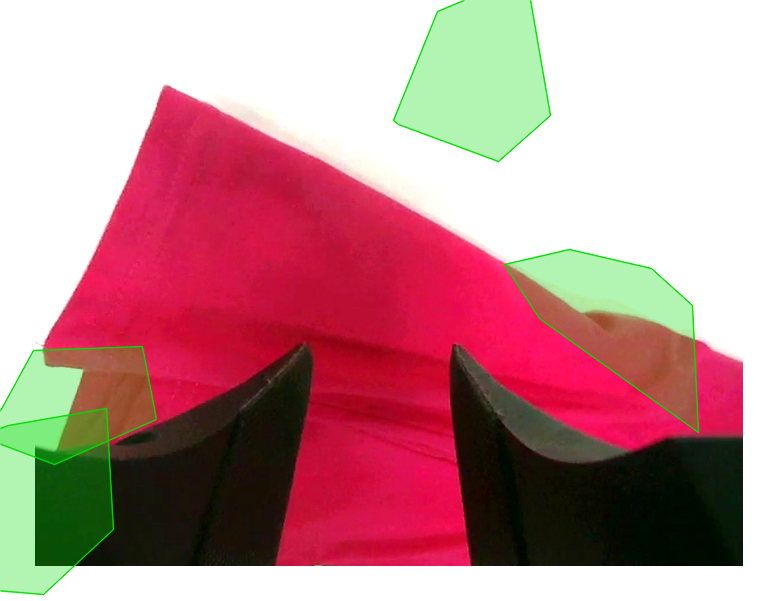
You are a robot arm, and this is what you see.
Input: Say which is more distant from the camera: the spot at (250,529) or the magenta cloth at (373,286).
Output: magenta cloth at (373,286)
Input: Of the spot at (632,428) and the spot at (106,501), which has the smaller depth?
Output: spot at (106,501)
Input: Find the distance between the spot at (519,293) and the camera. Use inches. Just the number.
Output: 9.0
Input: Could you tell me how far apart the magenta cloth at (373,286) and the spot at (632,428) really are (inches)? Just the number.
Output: 8.0
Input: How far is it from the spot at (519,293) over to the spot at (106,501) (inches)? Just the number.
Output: 8.1
